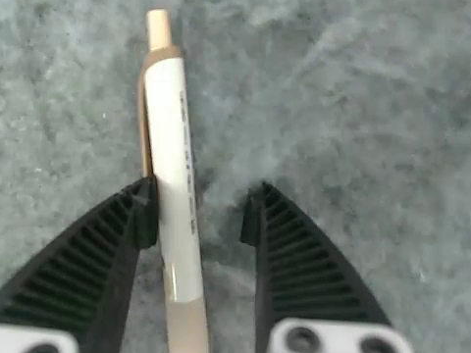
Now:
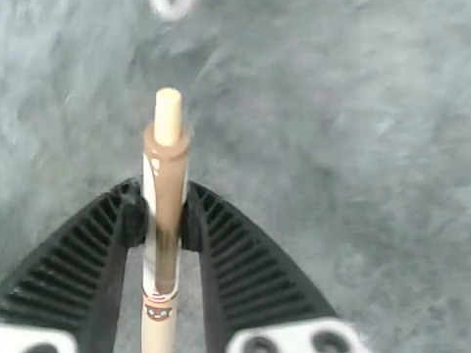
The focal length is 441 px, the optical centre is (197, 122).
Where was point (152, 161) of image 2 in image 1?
moved
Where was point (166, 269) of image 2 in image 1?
moved
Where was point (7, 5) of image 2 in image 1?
out of view
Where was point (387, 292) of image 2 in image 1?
out of view
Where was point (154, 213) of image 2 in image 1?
moved
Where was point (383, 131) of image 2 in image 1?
out of view
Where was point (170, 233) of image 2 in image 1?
moved
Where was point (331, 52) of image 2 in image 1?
out of view
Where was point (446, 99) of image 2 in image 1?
out of view
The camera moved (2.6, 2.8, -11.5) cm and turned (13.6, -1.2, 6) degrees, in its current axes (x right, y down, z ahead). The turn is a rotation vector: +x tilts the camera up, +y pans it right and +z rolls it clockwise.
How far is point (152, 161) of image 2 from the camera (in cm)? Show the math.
In image 1: it moved, so can't triangulate
Estimated depth ≈ 11.9 cm
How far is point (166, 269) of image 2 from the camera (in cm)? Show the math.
In image 1: it moved, so can't triangulate
Estimated depth ≈ 13.2 cm
